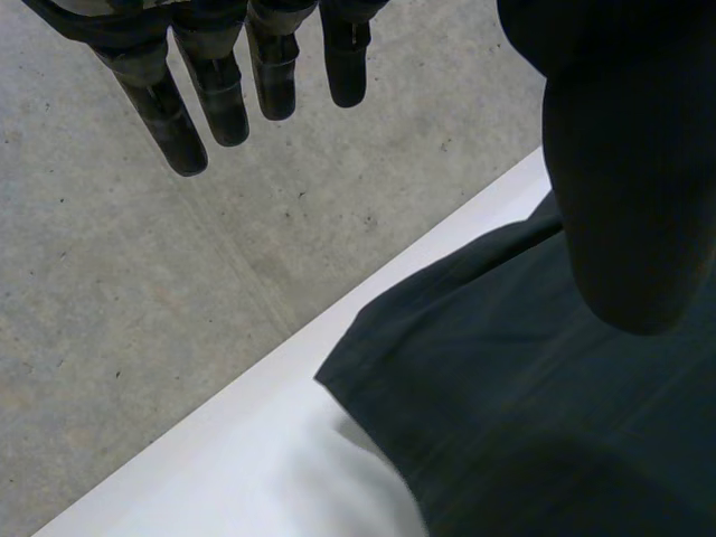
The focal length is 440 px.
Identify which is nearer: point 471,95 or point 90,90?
point 90,90

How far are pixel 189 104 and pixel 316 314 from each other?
0.349m

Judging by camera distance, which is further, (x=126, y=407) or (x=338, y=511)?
(x=126, y=407)

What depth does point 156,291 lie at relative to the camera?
0.582 m

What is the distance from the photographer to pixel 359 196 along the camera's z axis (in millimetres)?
710

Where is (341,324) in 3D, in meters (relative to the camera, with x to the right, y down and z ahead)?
(-0.022, 0.067, 0.555)

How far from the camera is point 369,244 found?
71.6 cm

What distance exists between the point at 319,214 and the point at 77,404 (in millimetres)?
409

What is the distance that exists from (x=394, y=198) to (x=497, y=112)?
29.1 cm

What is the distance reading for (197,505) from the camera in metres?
0.348

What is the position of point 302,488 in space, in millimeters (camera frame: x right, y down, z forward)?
(-37, 141, 286)

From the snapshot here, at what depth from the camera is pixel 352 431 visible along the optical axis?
313 millimetres

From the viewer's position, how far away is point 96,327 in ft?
1.812

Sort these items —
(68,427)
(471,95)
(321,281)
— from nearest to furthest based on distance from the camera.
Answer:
(68,427) < (321,281) < (471,95)

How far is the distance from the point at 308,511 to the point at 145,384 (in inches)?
15.72

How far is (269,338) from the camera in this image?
643 millimetres

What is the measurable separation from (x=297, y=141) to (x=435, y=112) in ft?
0.878

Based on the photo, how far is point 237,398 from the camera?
0.532 m

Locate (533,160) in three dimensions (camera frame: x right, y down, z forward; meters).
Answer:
(0.313, -0.201, 0.787)

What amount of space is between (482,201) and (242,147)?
1.277ft

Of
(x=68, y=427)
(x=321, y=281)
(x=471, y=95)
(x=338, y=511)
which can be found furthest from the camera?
(x=471, y=95)

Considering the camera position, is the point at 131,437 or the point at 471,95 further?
the point at 471,95

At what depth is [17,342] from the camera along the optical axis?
0.518 meters
